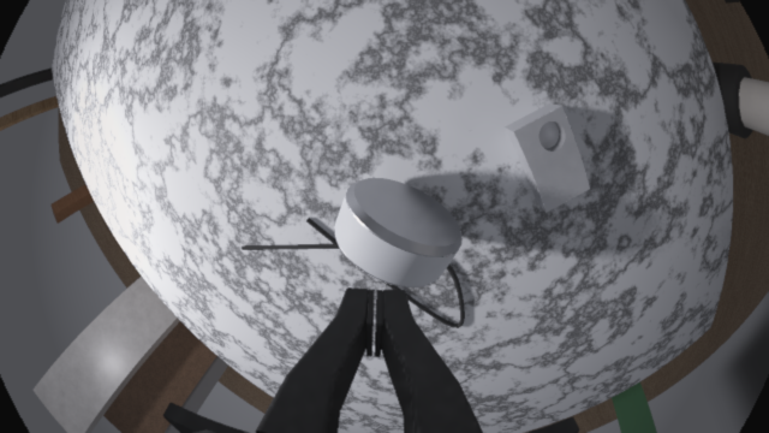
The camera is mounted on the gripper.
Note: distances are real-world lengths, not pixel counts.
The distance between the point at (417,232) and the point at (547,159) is 10.7 cm.
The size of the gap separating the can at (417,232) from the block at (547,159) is 6.5 cm.
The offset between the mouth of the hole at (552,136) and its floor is 1.1 cm.
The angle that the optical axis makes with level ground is 61 deg.
